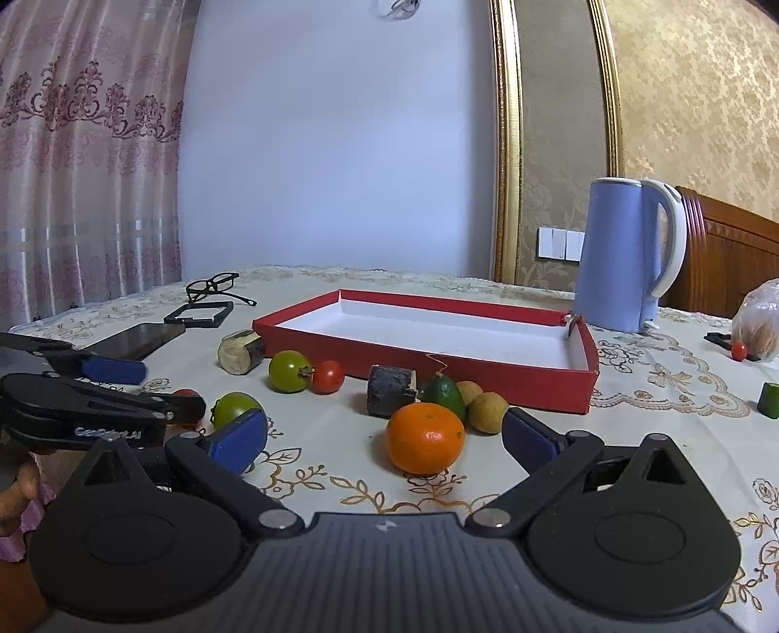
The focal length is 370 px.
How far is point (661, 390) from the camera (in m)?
0.271
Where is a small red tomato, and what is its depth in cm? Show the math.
Position in the image: (328, 374)
Endpoints: (327, 361), (327, 394)
Apparent size = 394 − 361 = 33 px
True size ≈ 2.6 cm
Depth = focal length × true size / apparent size = 370 × 2.6 / 33 = 29.2 cm
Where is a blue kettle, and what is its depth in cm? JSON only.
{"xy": [623, 278], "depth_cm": 44.8}
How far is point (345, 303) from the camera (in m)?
0.505
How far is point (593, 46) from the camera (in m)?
0.773
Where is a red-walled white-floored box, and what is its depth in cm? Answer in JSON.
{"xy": [517, 352], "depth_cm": 37.0}
